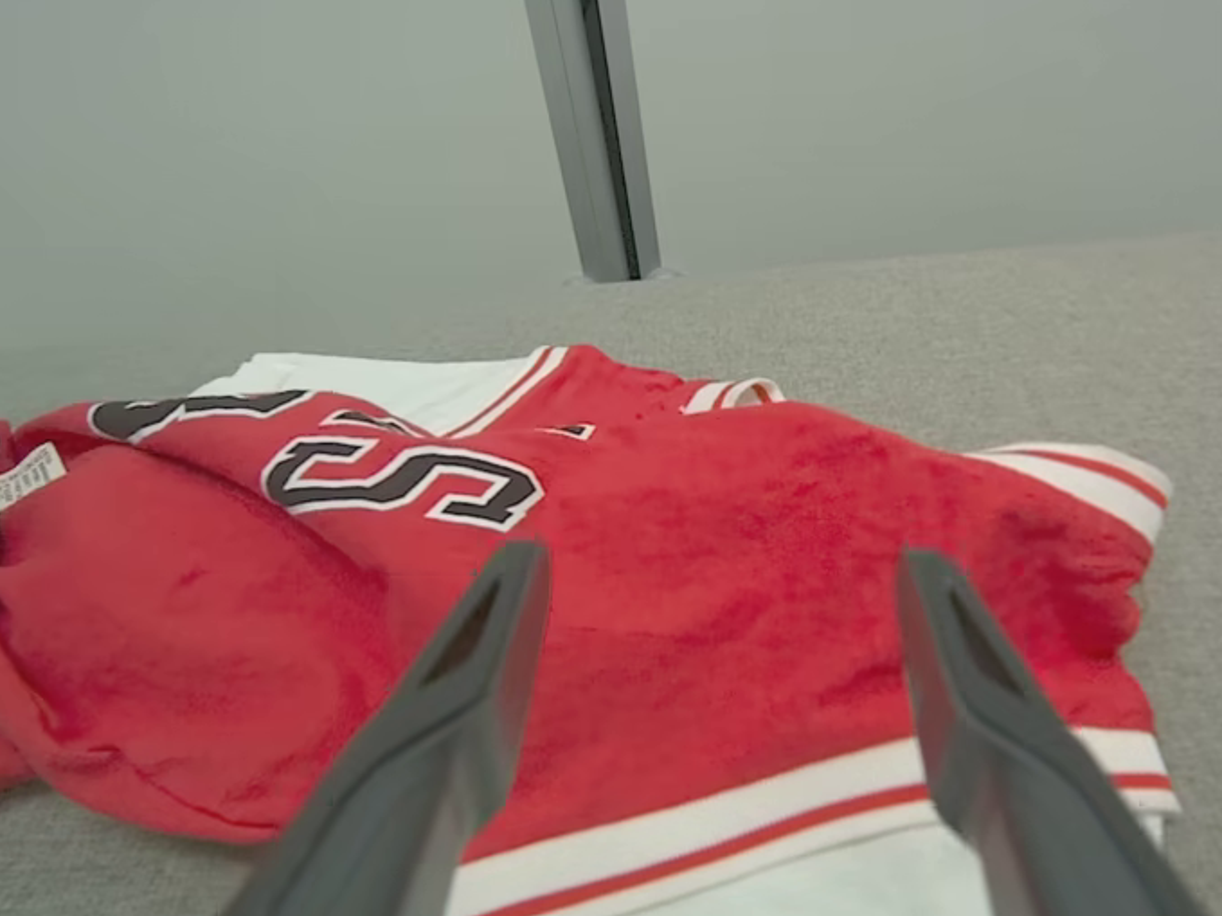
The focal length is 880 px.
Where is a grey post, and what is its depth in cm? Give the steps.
Position in the image: (584, 85)
Edges: (542, 88), (634, 69)
Span in pixels = sqrt((634 - 542)^2 + (88 - 69)^2) = 94 px
Real span: about 6.6 cm
Depth = focal length * real span / span in pixels = 880 * 6.6 / 94 = 61.8 cm
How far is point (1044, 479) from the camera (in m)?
0.186
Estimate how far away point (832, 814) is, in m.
0.170
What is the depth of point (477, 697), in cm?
8.2
